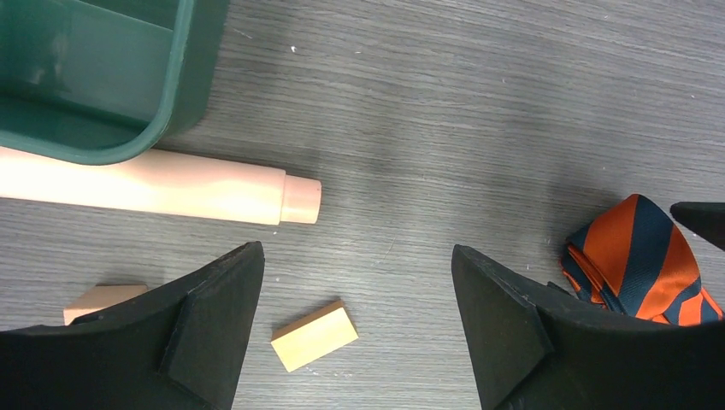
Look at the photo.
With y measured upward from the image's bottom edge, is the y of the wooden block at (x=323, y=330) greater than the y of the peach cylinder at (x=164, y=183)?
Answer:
no
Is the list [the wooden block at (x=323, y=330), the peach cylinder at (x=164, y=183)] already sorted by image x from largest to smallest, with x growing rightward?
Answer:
yes
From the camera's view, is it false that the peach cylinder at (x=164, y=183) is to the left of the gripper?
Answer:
no
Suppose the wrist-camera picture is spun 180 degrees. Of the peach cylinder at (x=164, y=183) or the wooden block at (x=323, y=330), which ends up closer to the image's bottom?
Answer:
the peach cylinder
